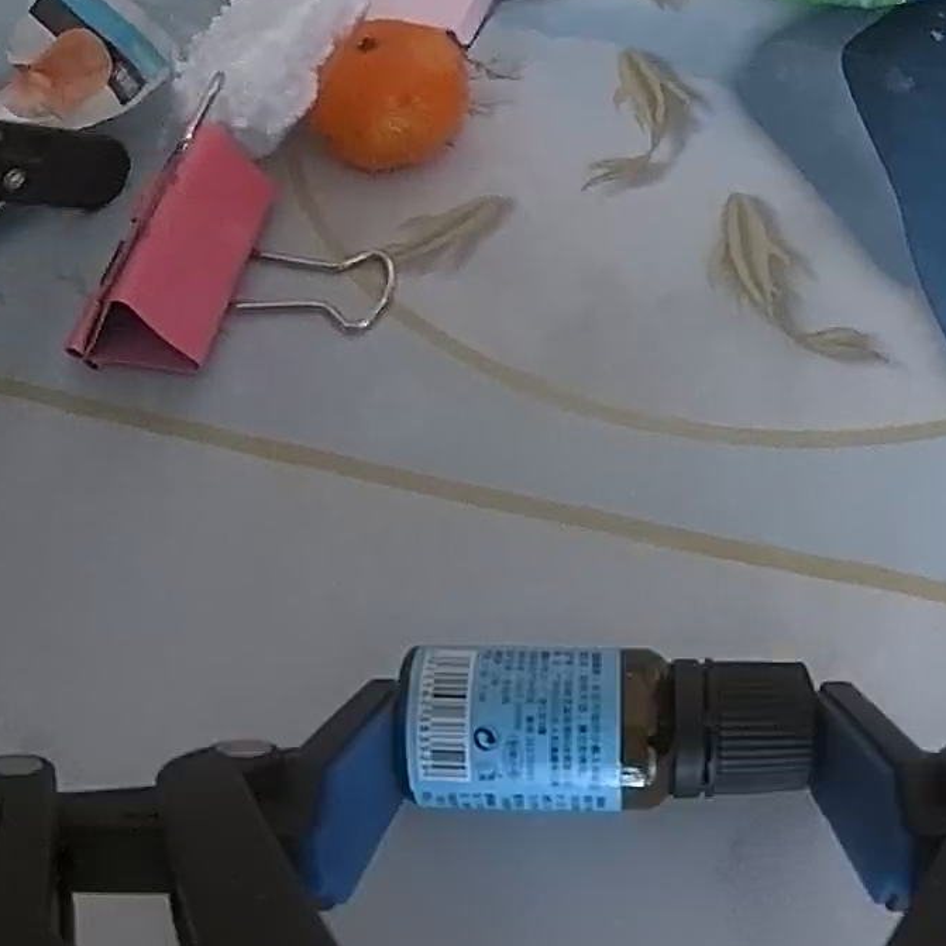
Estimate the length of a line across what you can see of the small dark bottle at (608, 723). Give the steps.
Physical size: about 2.1 cm
Edge pixels: (608, 649), (608, 809)
Apparent size = 809 - 649 = 160 px
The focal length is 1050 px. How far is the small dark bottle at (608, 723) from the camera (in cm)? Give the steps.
Distance from the camera = focal length * physical size / apparent size = 1050 * 2.1 / 160 = 13.8 cm
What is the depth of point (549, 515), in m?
0.190
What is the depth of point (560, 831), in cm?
16.2
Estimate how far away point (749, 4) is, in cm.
26.6
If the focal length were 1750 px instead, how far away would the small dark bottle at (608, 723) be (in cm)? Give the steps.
Distance from the camera = focal length * physical size / apparent size = 1750 * 2.1 / 160 = 23.0 cm
